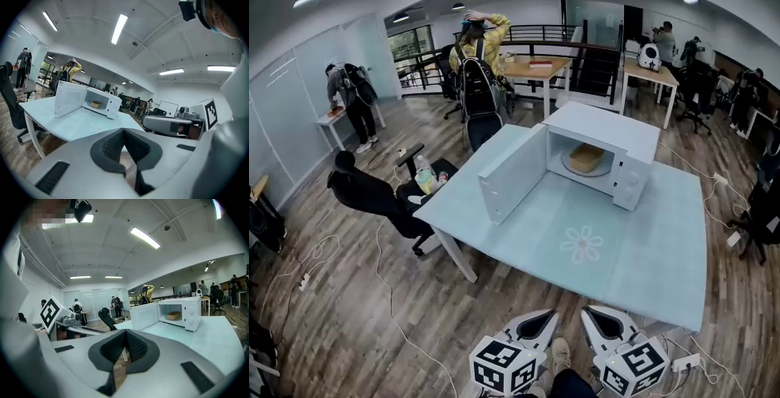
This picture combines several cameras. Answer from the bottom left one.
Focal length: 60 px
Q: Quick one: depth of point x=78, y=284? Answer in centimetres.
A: 370.4
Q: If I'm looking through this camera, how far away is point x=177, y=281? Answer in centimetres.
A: 378.2
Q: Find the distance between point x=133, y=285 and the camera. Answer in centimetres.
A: 498.7
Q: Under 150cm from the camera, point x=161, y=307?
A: yes
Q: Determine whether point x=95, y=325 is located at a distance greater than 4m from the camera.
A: no
